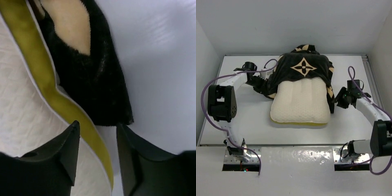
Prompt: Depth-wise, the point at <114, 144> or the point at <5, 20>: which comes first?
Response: the point at <5, 20>

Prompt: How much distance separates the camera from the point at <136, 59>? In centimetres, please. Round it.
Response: around 18 cm

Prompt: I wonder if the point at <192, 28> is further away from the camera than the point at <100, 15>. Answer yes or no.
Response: no

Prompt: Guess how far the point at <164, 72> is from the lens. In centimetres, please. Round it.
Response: around 17 cm

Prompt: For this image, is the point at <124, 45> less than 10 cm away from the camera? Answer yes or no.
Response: no

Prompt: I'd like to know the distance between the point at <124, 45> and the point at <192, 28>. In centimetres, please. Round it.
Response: around 7 cm

